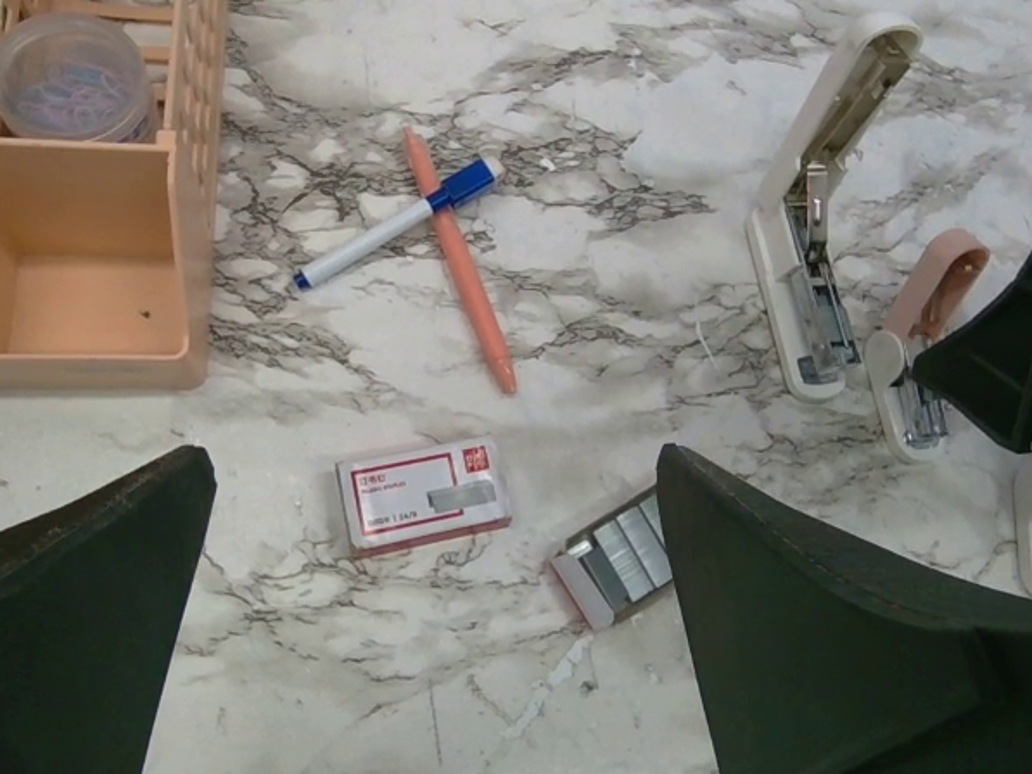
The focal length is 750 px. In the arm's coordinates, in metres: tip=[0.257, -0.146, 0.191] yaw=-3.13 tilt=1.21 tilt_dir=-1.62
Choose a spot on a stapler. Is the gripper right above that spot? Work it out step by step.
Stapler: pixel (875, 49)
Going straight down, the gripper lands at: (377, 548)
Offset right in the picture ≈ 0.188 m
Offset up in the picture ≈ 0.192 m
Picture right, in the arm's axes = (cos(yaw), sin(yaw)) = (cos(-3.13), sin(-3.13)) = (-1.000, -0.012)
Picture up, in the arm's axes = (-sin(yaw), cos(yaw)) = (0.012, -1.000)
Move = offset right × picture right + offset up × picture up = 0.188 × (-1.000, -0.012) + 0.192 × (0.012, -1.000) = (-0.186, -0.194) m
Goal = tip + move = (0.257, -0.146) + (-0.186, -0.194) = (0.071, -0.340) m
Distance to move = √((-0.186)² + (-0.194)²) = 0.269 m
Lined up (within 0.02 m)? 0.269 ≥ 0.02, so no
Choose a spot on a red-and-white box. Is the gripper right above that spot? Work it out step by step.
Red-and-white box: pixel (422, 496)
Going straight down, the gripper lands at: (377, 548)
Offset right in the picture ≈ 0.017 m
Offset up in the picture ≈ 0.022 m
Picture right, in the arm's axes = (cos(yaw), sin(yaw)) = (cos(-3.13), sin(-3.13)) = (-1.000, -0.012)
Picture up, in the arm's axes = (-sin(yaw), cos(yaw)) = (0.012, -1.000)
Move = offset right × picture right + offset up × picture up = 0.017 × (-1.000, -0.012) + 0.022 × (0.012, -1.000) = (-0.017, -0.022) m
Goal = tip + move = (0.257, -0.146) + (-0.017, -0.022) = (0.240, -0.168) m
Distance to move = √((-0.017)² + (-0.022)²) = 0.028 m
Lined up (within 0.02 m)? 0.028 ≥ 0.02, so no
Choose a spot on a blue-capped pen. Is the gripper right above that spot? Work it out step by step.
Blue-capped pen: pixel (474, 178)
Going straight down, the gripper lands at: (377, 548)
Offset right in the picture ≈ 0.037 m
Offset up in the picture ≈ 0.168 m
Picture right, in the arm's axes = (cos(yaw), sin(yaw)) = (cos(-3.13), sin(-3.13)) = (-1.000, -0.012)
Picture up, in the arm's axes = (-sin(yaw), cos(yaw)) = (0.012, -1.000)
Move = offset right × picture right + offset up × picture up = 0.037 × (-1.000, -0.012) + 0.168 × (0.012, -1.000) = (-0.035, -0.168) m
Goal = tip + move = (0.257, -0.146) + (-0.035, -0.168) = (0.222, -0.314) m
Distance to move = √((-0.035)² + (-0.168)²) = 0.172 m
Lined up (within 0.02 m)? 0.172 ≥ 0.02, so no
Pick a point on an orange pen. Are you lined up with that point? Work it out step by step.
Orange pen: pixel (453, 246)
Going straight down, the gripper lands at: (377, 548)
Offset right in the picture ≈ 0.031 m
Offset up in the picture ≈ 0.140 m
Picture right, in the arm's axes = (cos(yaw), sin(yaw)) = (cos(-3.13), sin(-3.13)) = (-1.000, -0.012)
Picture up, in the arm's axes = (-sin(yaw), cos(yaw)) = (0.012, -1.000)
Move = offset right × picture right + offset up × picture up = 0.031 × (-1.000, -0.012) + 0.140 × (0.012, -1.000) = (-0.029, -0.140) m
Goal = tip + move = (0.257, -0.146) + (-0.029, -0.140) = (0.228, -0.286) m
Distance to move = √((-0.029)² + (-0.140)²) = 0.143 m
Lined up (within 0.02 m)? 0.143 ≥ 0.02, so no
